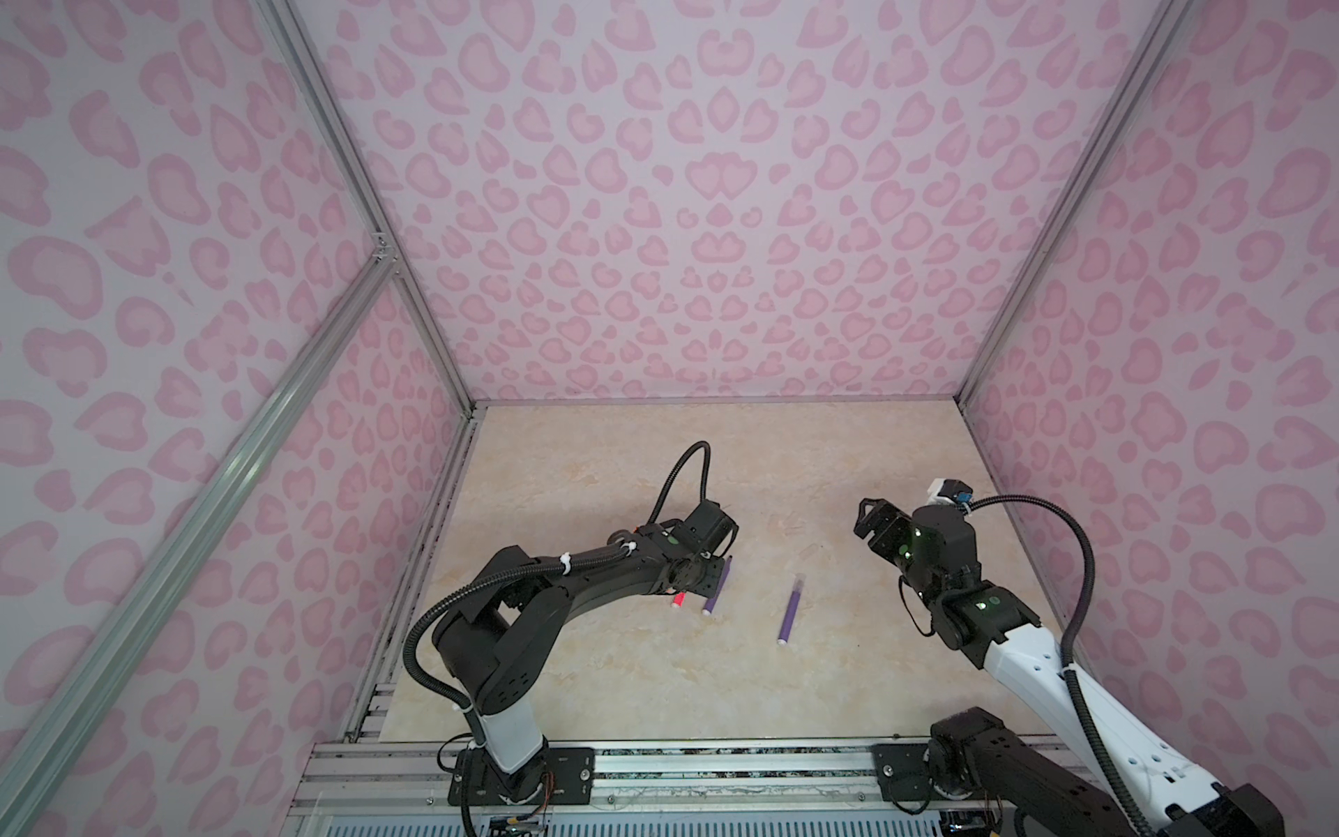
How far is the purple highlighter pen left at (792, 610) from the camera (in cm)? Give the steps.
Edges: (780, 645), (803, 576)
Actual size ≈ 13.3 cm
Size in the image = √((803 - 780)² + (645 - 576)²) = 73 px
Focal length ≈ 520 px
Depth = focal length × actual size / size in the image = 520 × 13.3 / 73 = 94.7 cm
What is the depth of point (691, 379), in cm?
122.3
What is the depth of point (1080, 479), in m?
0.92
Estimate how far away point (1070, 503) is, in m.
0.95
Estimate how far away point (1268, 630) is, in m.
0.63
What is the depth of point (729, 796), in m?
0.74
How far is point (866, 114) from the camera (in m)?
0.82
